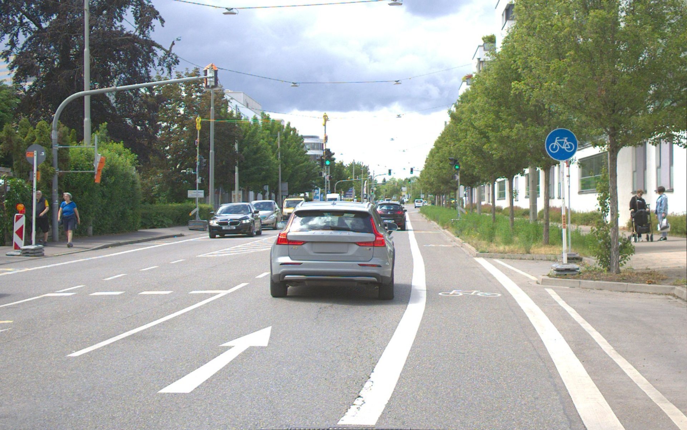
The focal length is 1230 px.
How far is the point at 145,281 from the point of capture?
2232 cm

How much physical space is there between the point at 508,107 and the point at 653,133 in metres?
11.4

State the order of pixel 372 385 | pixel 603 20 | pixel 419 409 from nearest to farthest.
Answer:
pixel 419 409 → pixel 372 385 → pixel 603 20

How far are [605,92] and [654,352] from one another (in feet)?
30.9

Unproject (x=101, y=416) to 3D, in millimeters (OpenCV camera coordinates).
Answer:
(-1596, 1362, 8156)

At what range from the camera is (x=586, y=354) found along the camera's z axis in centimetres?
1189

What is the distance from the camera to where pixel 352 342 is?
12745mm

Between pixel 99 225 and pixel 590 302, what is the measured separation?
1258 inches

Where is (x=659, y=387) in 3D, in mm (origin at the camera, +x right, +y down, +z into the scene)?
(2560, 1408, 9863)

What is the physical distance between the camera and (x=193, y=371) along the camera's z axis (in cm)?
1046

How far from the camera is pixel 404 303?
17.7 meters

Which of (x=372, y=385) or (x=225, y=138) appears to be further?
(x=225, y=138)

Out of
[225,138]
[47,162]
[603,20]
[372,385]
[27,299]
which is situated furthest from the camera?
[225,138]

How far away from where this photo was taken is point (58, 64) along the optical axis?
213 feet

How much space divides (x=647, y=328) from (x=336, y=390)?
20.1 ft

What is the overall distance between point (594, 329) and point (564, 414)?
19.0 ft

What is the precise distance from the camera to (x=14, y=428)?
26.0 feet

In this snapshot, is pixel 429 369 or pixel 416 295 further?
pixel 416 295

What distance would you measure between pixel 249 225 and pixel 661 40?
31984 mm

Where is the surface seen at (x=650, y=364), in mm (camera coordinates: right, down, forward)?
(2825, 1395, 11194)

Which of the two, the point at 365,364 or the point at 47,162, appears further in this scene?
the point at 47,162

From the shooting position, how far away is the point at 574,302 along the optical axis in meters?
18.2

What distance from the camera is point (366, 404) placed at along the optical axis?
29.1ft
